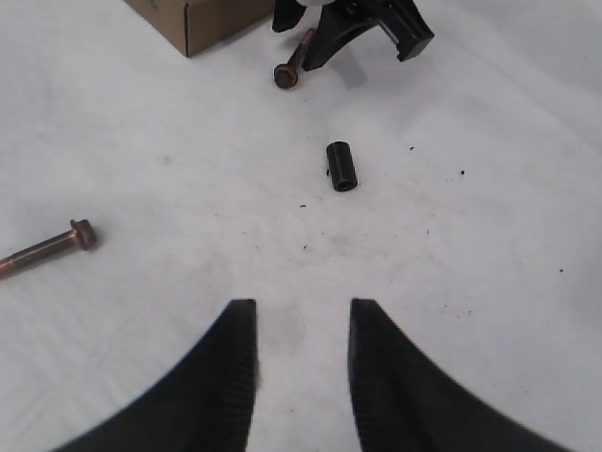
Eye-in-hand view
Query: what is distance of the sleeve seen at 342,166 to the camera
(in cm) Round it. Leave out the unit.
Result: 34
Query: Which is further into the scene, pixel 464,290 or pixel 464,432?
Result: pixel 464,290
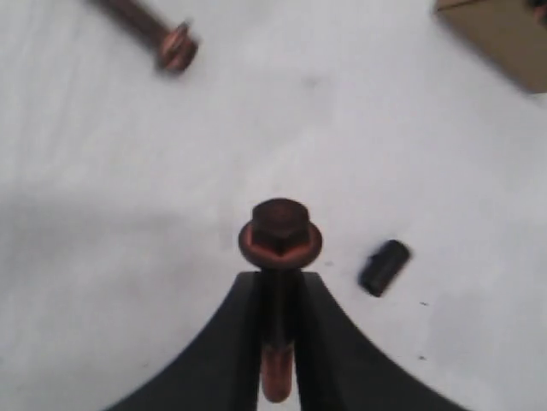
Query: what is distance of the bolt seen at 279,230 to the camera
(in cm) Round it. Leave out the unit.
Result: 9
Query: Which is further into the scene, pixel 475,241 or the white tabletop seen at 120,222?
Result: pixel 475,241
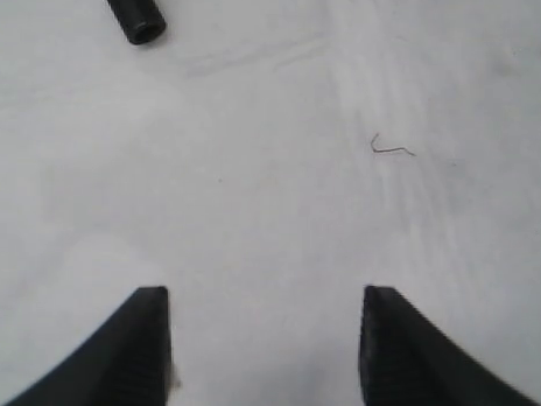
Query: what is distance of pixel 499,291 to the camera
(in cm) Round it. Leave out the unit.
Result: 25
